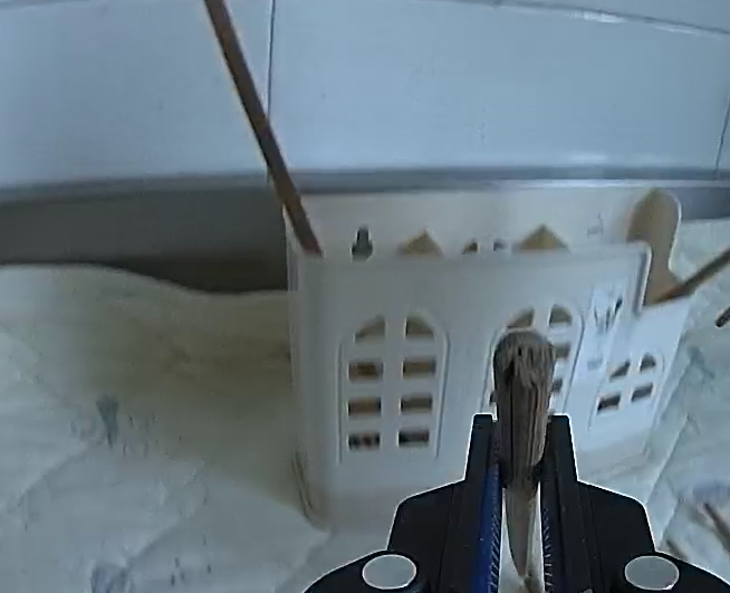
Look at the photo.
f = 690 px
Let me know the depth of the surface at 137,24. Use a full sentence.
The z-distance from the camera to the surface at 137,24 is 35.3cm.
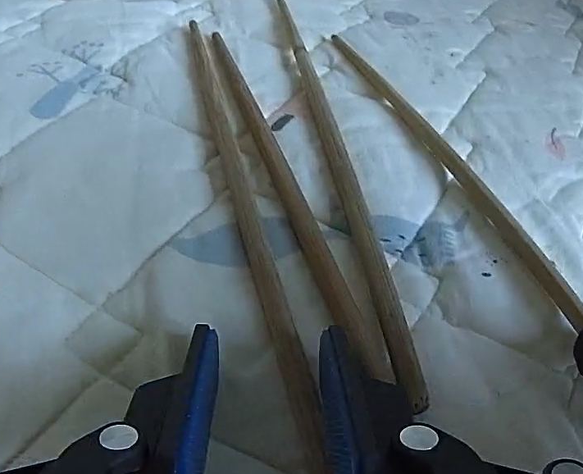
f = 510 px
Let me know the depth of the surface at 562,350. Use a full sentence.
The z-distance from the camera to the surface at 562,350 is 14.6cm.
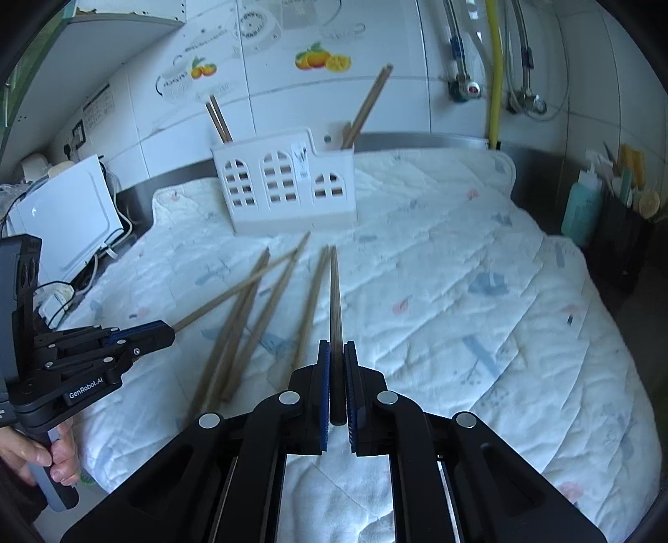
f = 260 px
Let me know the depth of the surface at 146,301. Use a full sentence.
The z-distance from the camera to the surface at 146,301 is 26.7cm.
